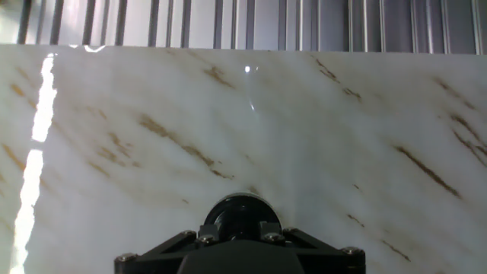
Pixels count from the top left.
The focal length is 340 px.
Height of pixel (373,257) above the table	0 mm
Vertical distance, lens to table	393 mm
